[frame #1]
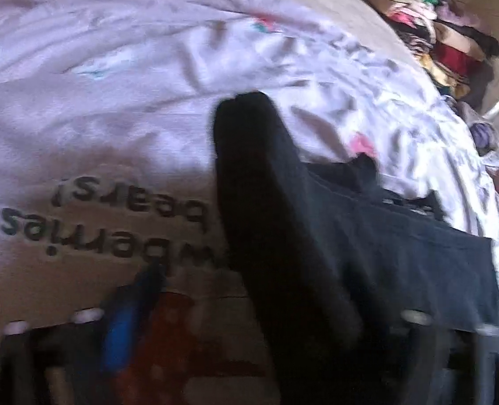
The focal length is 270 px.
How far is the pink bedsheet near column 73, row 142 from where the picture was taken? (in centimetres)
15.3
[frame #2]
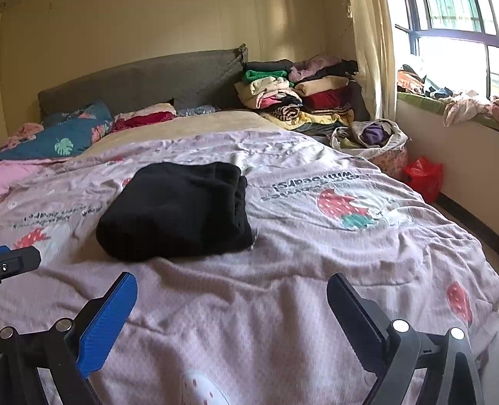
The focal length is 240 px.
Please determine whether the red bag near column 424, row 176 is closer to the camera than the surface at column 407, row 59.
Yes
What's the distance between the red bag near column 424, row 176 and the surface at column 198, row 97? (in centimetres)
188.6
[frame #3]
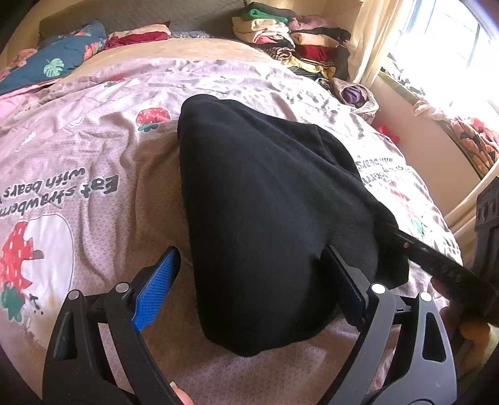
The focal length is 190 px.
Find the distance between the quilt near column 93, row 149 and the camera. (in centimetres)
18.4
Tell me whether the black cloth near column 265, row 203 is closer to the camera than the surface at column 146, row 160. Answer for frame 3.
Yes
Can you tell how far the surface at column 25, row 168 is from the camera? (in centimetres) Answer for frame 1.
13.1
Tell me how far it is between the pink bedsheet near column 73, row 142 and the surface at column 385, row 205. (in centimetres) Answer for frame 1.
25.1
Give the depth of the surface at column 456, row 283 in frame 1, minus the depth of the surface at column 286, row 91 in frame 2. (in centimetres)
-138.3
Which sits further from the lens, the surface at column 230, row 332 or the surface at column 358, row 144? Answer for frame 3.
surface at column 358, row 144
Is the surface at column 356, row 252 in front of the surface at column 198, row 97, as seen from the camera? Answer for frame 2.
Yes
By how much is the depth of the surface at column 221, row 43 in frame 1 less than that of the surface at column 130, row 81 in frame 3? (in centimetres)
5.0
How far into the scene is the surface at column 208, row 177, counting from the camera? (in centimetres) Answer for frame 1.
18.9
